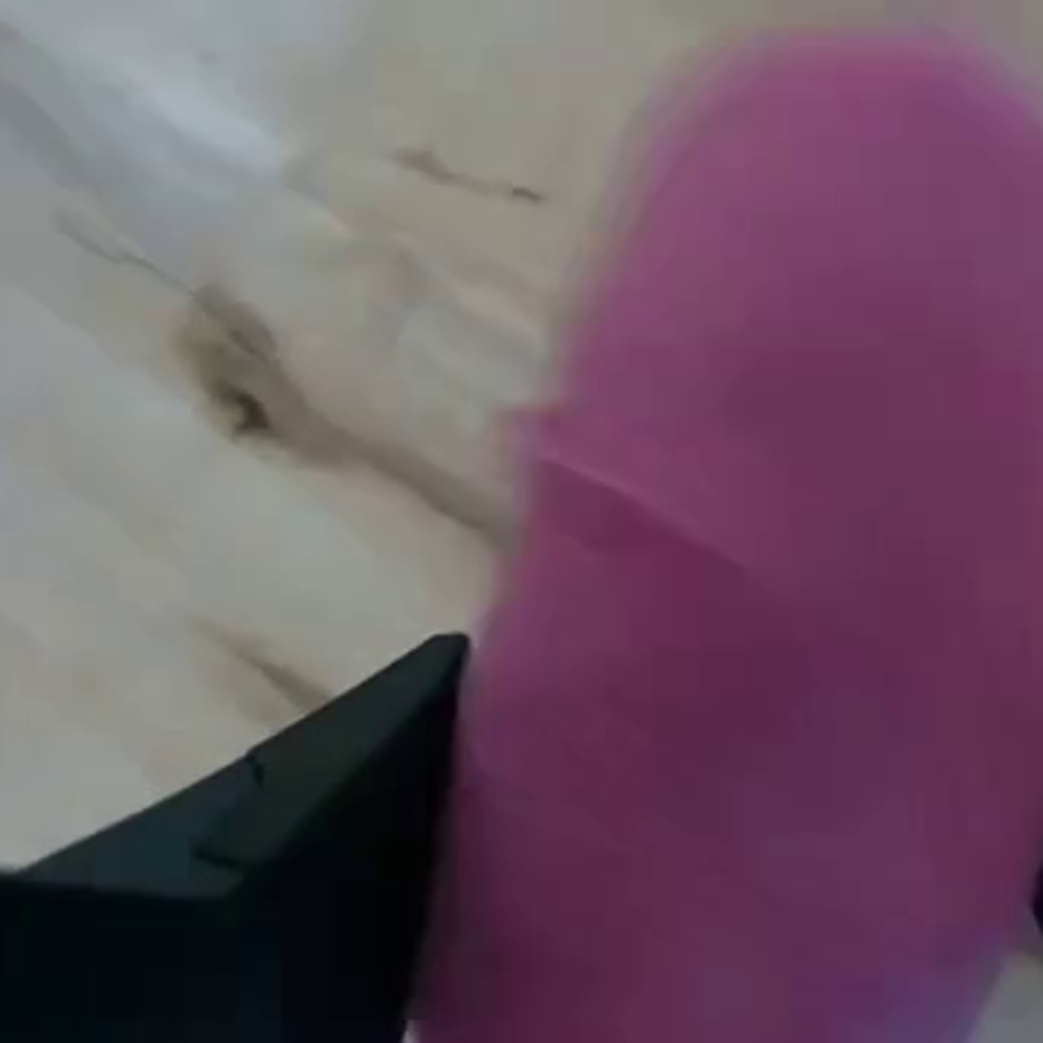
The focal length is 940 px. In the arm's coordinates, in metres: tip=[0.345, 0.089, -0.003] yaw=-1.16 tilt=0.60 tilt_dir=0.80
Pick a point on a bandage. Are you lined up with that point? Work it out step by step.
Bandage: pixel (798, 522)
Spot straight below the gripper: (739, 677)
Gap right in the image ≈ 0.009 m
Gap up in the image ≈ 0.013 m
Image right, in the arm's axes = (cos(yaw), sin(yaw)) = (cos(-1.16), sin(-1.16)) = (0.399, -0.917)
Image up, in the arm's axes = (-sin(yaw), cos(yaw)) = (0.917, 0.399)
Move = gap right × image right + gap up × image up = 0.009 × (0.399, -0.917) + 0.013 × (0.917, 0.399) = (0.016, -0.003) m
New position = tip + move = (0.345, 0.089) + (0.016, -0.003) = (0.361, 0.086) m
Length of the move = √(0.016² + (-0.003)²) = 0.016 m
Lined up (within 0.02 m)? 0.016 < 0.02, so yes
